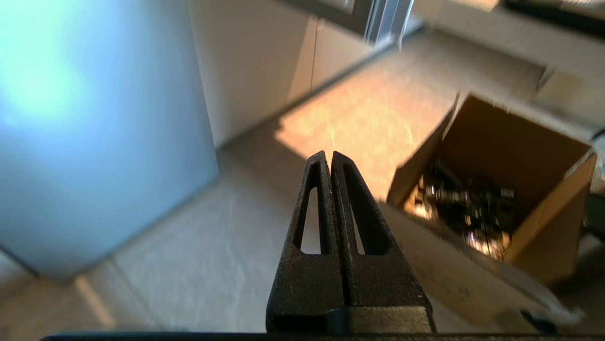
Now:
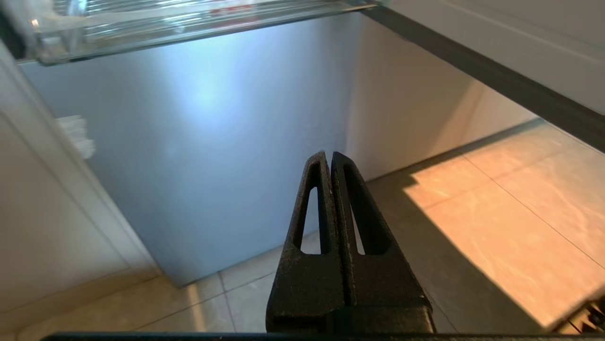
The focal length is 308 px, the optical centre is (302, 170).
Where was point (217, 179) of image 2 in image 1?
[72, 153]
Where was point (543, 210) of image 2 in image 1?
[383, 128]
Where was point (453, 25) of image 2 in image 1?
out of view
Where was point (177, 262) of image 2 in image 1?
[52, 256]
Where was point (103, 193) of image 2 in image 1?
out of view
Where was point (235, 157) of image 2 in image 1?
[86, 124]
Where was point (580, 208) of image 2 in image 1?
[406, 121]
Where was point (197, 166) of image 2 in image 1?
[41, 141]
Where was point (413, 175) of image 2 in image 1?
[281, 122]
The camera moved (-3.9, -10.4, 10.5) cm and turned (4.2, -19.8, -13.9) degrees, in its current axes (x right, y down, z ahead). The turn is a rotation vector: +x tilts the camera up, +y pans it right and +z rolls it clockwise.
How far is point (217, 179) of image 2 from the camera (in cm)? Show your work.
In image 1: (72, 153)
Lens distortion: small
Without the rotation = (72, 153) rotated by (-4.2, 19.8, 13.9) degrees = (214, 142)
Parallax in y = 142 - 179 = -37 px
Pixels from centre = 142 - 170 = -28 px
Depth = (focal length * move down - pixels from centre * move ahead) / parallax = (308 * (-10.4) - (-28) * 10.5) / (-37) = (-3203.2 - (-294)) / (-37) = -2909.2 / (-37) = 78.6 cm
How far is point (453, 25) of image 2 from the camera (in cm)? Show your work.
In image 1: out of view, so can't triangulate
Depth: about 36.8 cm
